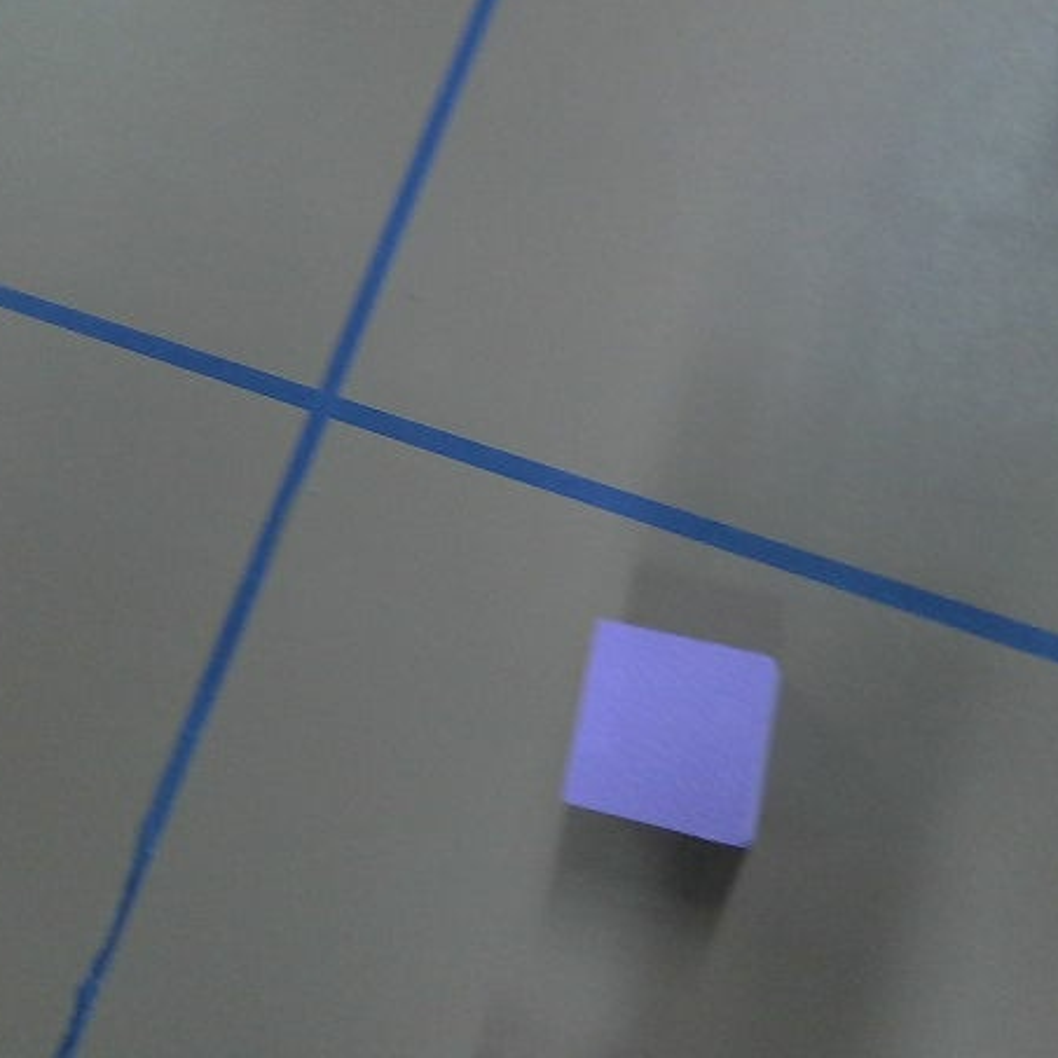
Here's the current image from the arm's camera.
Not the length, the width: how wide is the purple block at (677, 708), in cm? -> My estimate is 6.2 cm.
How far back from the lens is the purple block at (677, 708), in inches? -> Maybe 13.8 in.
